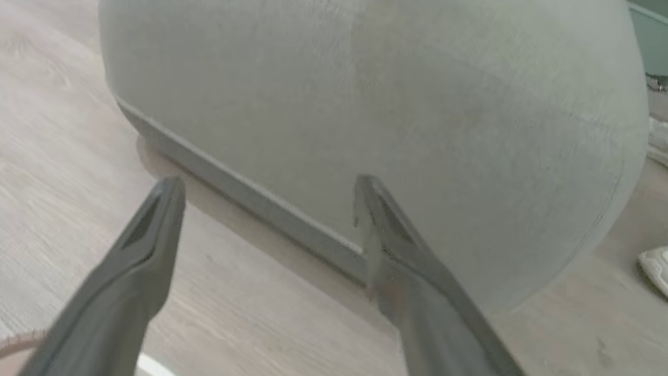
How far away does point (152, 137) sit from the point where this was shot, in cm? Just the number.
55.9
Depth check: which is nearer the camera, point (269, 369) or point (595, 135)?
point (595, 135)
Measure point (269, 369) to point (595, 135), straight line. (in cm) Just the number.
39.6
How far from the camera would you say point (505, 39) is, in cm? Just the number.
35.4
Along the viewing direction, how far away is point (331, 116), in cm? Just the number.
40.4
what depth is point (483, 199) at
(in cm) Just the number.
39.2
